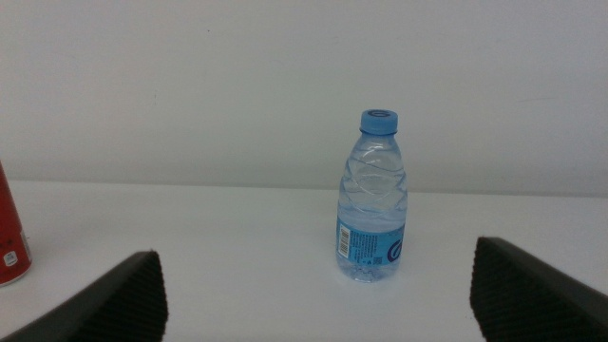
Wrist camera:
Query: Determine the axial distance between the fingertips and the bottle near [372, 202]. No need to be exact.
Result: 24 cm forward.
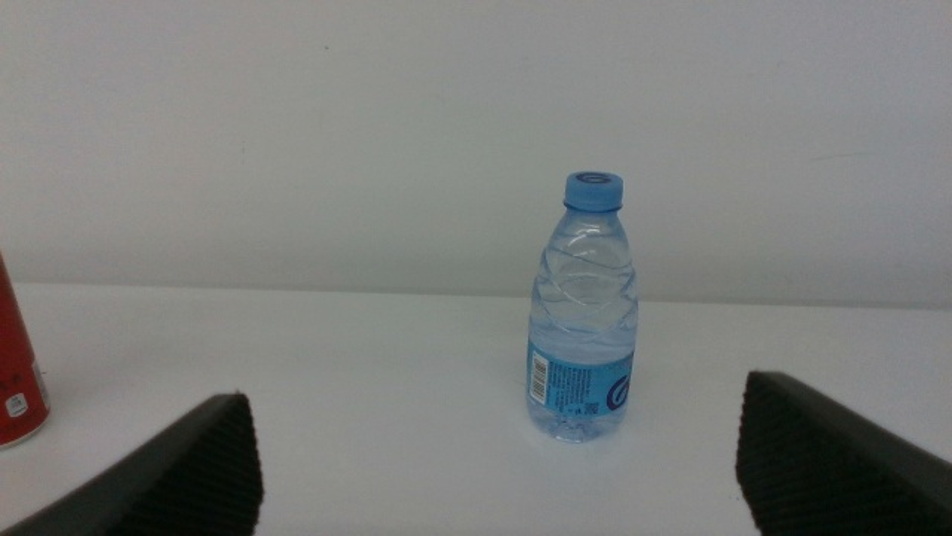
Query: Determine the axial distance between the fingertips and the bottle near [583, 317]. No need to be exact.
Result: 24 cm forward.
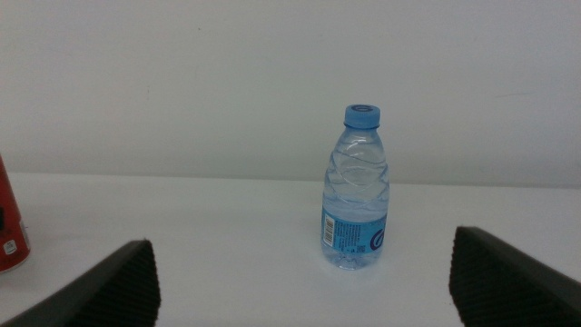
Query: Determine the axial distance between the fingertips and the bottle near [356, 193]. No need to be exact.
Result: 24 cm forward.
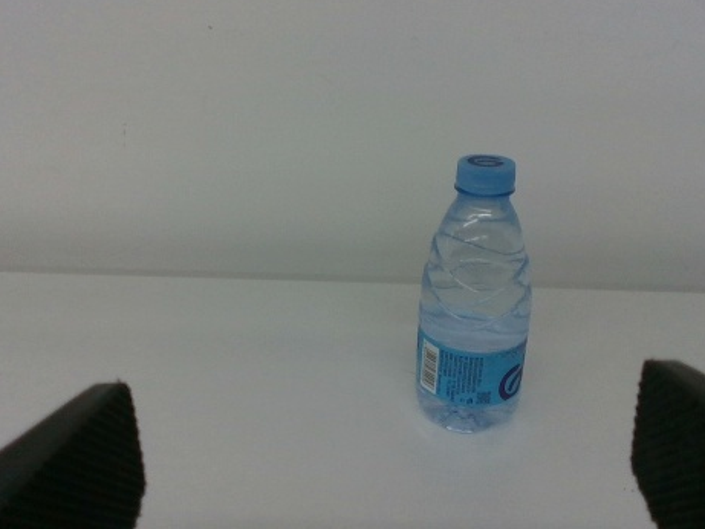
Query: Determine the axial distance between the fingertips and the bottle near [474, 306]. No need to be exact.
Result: 24 cm forward.
